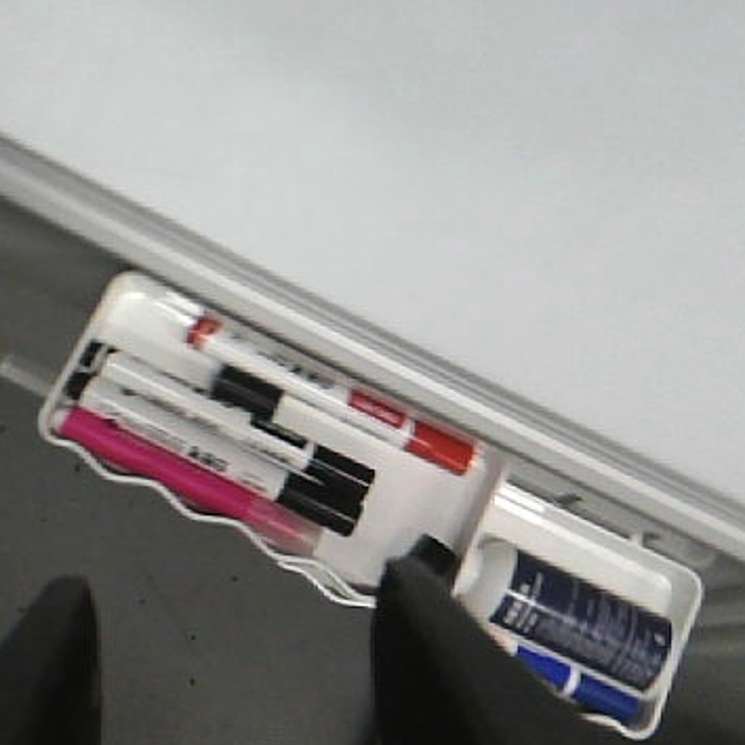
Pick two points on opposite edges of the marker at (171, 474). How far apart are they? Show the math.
Physical span ≈ 13.1 cm
Edges: (53, 416), (315, 545)
Apparent span = √((315 − 53)² + (545 − 416)²) = 292 px
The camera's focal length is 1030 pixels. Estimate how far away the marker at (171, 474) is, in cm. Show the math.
Depth = focal length × physical span ÷ apparent span = 1030 × 13.1 ÷ 292 = 46.2 cm
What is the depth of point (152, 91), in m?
0.30
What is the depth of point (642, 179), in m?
0.27
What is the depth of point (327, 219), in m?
0.30
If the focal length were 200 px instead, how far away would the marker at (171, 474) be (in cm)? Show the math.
Depth = focal length × physical span ÷ apparent span = 200 × 13.1 ÷ 292 = 9.0 cm
